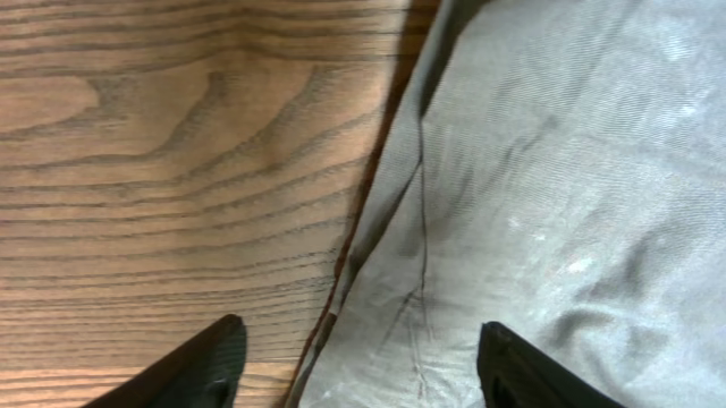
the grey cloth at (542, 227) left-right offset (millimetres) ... 64 to the right
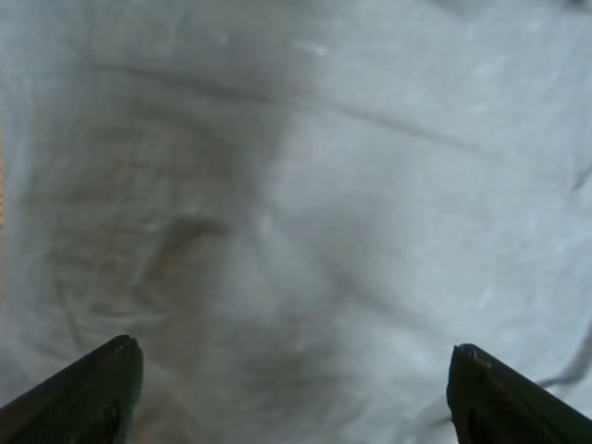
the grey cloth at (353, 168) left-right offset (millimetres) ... 24 to the right
